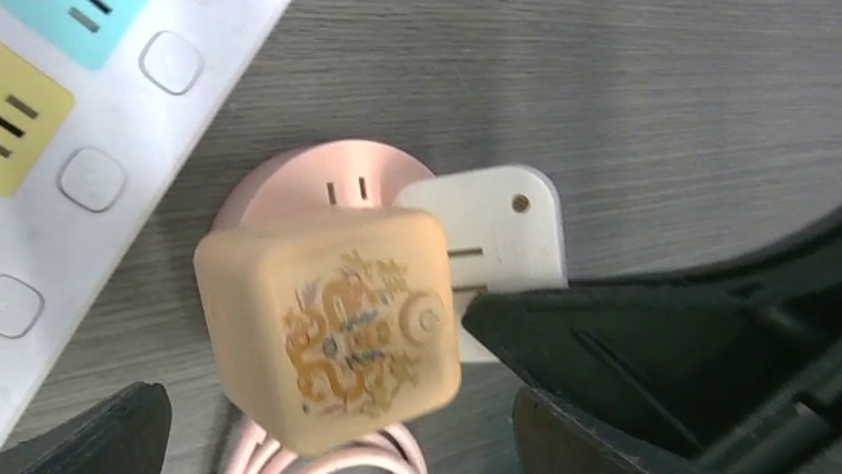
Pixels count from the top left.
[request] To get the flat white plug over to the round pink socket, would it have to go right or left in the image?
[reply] Left.
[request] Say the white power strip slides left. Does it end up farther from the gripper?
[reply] Yes.
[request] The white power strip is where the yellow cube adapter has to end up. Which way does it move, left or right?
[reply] Left.
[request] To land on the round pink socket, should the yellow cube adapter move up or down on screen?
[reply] Up.
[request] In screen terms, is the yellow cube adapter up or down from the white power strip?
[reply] Down.
